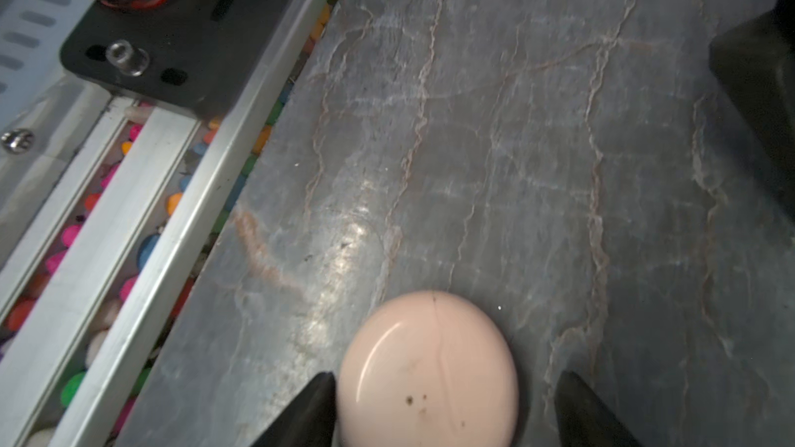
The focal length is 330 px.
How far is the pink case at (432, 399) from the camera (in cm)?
8.7
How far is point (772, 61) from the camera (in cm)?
7.5
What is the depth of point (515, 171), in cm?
12.2
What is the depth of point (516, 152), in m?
0.12
